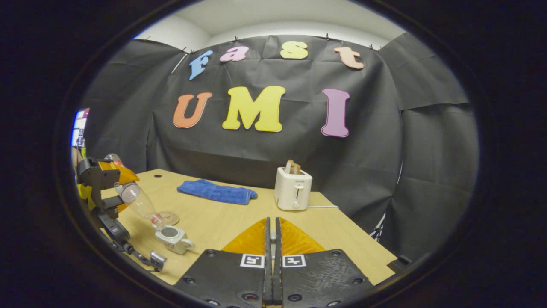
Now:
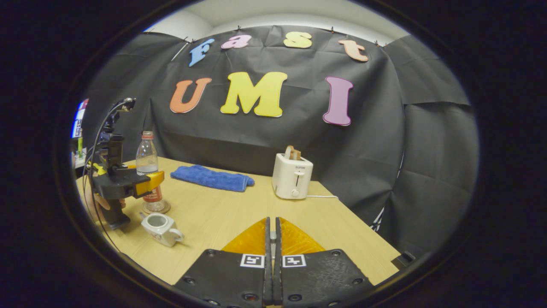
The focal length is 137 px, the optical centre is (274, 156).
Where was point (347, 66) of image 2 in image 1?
[343, 76]
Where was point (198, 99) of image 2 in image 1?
[200, 115]
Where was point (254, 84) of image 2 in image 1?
[253, 100]
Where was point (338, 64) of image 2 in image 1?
[335, 74]
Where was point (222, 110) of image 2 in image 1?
[224, 126]
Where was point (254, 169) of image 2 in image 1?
[257, 182]
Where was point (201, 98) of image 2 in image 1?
[203, 113]
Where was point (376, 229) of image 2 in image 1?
[378, 234]
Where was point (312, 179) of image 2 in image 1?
[312, 190]
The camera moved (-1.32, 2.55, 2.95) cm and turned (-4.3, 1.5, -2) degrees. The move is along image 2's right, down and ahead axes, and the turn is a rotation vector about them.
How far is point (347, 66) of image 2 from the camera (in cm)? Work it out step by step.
Same point in image 1: (343, 76)
Lens distortion: too large to triangulate
Depth ≈ 54.0 cm
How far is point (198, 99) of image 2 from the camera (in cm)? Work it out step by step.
Same point in image 1: (200, 115)
Lens distortion: too large to triangulate
Depth ≈ 70.9 cm
